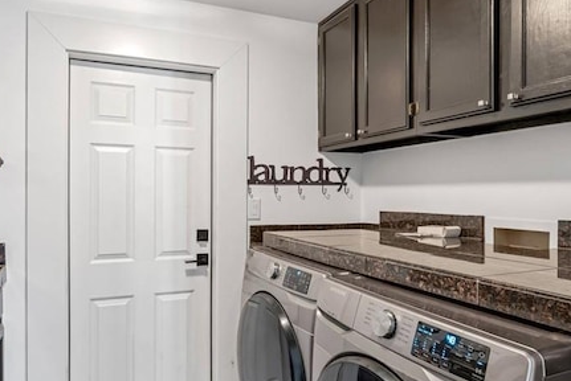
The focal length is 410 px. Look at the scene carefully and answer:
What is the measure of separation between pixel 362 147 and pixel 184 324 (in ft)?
4.76

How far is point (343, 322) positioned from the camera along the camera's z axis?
121 centimetres

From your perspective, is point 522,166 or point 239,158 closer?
point 522,166

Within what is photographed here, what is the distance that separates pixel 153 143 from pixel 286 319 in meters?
1.21

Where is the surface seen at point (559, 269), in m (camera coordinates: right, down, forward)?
(0.72, 0.21, 1.18)

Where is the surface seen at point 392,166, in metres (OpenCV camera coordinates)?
(0.62, -0.14, 2.48)

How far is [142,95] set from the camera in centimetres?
214

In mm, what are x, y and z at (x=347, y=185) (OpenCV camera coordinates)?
(381, -30, 2645)

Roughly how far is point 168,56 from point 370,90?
1061 mm

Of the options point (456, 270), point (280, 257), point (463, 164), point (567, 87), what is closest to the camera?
point (456, 270)

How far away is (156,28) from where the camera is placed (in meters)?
2.10

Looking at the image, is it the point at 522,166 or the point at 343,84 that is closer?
the point at 522,166

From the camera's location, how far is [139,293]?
213 centimetres

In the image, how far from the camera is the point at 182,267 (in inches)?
88.0

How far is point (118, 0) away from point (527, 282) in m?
2.10

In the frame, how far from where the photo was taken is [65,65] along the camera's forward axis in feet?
6.18

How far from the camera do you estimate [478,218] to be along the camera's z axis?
6.50 ft

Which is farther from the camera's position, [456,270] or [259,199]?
[259,199]

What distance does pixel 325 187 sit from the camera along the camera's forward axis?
2.57 m

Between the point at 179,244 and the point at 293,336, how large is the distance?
1018 millimetres

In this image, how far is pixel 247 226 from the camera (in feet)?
7.60

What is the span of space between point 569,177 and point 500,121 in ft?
1.22

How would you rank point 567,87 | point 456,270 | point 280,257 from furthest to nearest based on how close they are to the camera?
point 280,257 → point 567,87 → point 456,270
